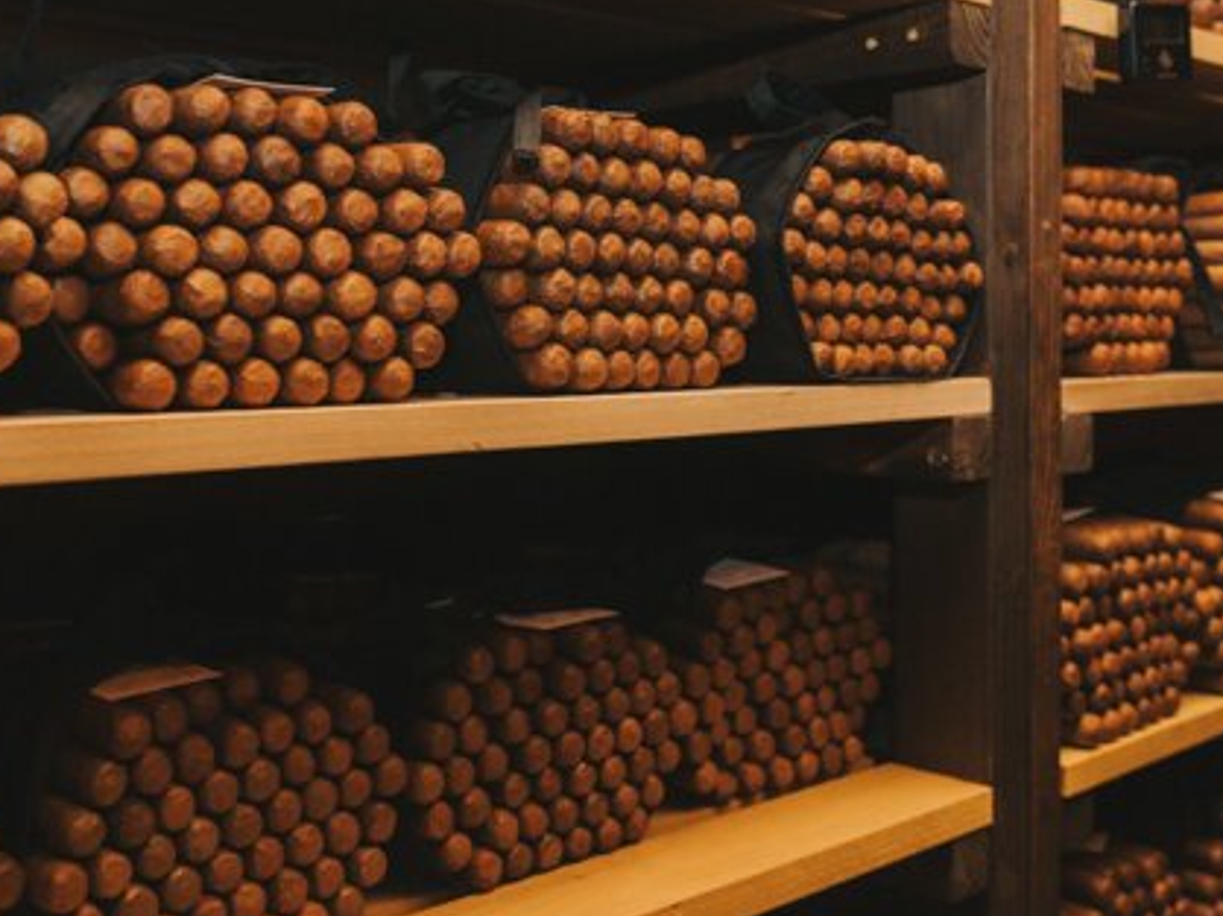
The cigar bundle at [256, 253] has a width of 0.155 m.
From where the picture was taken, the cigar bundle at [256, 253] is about 0.789 m away.
